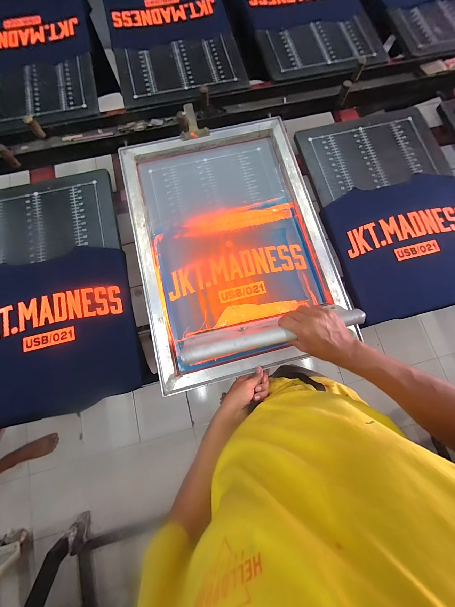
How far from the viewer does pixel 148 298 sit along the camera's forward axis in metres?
0.524

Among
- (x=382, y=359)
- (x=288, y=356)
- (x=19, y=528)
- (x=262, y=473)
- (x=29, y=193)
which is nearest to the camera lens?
(x=262, y=473)

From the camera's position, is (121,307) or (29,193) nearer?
(121,307)

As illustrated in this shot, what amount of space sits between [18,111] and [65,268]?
1.746ft

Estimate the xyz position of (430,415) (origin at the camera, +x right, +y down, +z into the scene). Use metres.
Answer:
(0.306, 0.169, 0.334)

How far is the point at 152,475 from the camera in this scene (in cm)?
117.2

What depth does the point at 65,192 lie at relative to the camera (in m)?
0.608

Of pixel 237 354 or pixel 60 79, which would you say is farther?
pixel 60 79

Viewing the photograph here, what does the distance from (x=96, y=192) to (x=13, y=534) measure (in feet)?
5.221

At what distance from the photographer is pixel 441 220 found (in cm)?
59.5

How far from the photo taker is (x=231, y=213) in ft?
1.913

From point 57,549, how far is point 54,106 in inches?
62.84

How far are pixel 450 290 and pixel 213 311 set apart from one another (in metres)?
0.641

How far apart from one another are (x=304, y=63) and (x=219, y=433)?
3.532 ft

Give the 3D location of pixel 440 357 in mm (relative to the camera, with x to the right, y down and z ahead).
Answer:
(1176, 295, 1220)

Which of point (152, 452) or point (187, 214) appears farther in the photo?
point (152, 452)

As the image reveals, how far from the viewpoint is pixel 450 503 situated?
0.172 meters

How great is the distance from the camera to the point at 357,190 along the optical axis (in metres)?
0.614

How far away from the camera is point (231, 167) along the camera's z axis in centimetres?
62.7

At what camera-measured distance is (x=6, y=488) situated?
1105 millimetres

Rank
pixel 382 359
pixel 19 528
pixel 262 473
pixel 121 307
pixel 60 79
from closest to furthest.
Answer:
pixel 262 473
pixel 382 359
pixel 121 307
pixel 60 79
pixel 19 528

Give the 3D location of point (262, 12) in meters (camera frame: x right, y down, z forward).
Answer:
(0.121, -1.001, 0.760)

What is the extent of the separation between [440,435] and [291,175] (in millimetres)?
617
